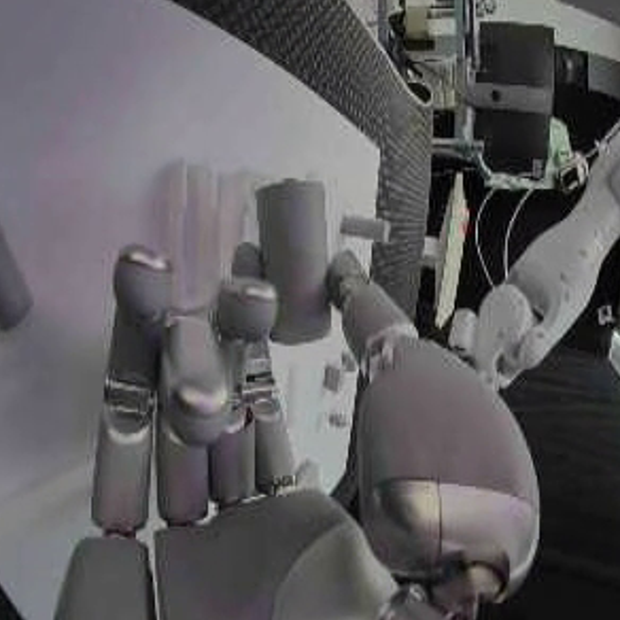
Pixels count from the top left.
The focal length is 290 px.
Camera-to-pixel (353, 98) range? Tell me briefly.
Answer: The camera is 10.3 in from pixel (353, 98).
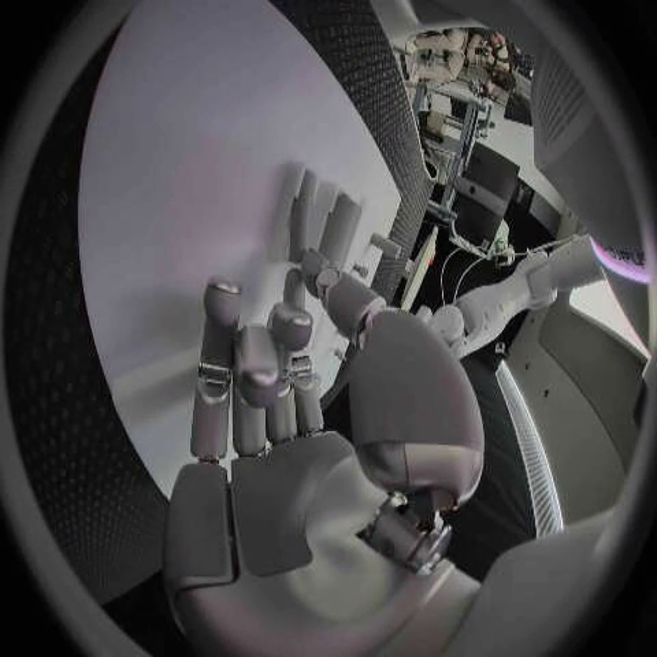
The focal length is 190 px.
Camera-to-pixel (396, 163) range? Tell me briefly.
Answer: The camera is 9.0 in from pixel (396, 163).
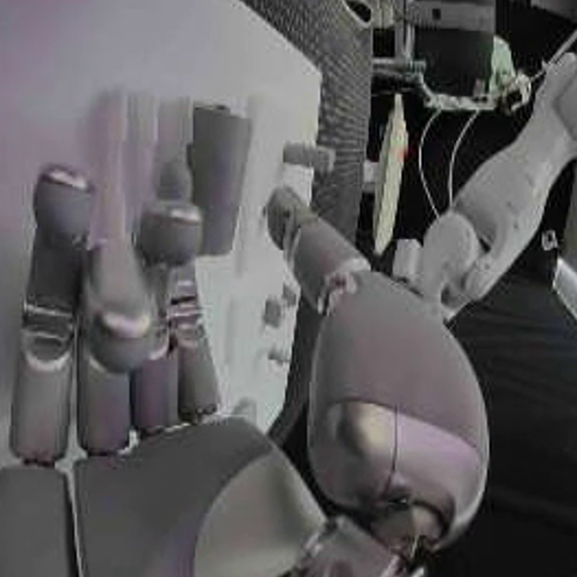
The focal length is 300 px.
Camera-to-pixel (86, 123) range? Tell me briefly.
Answer: The camera is 3.6 in from pixel (86, 123).
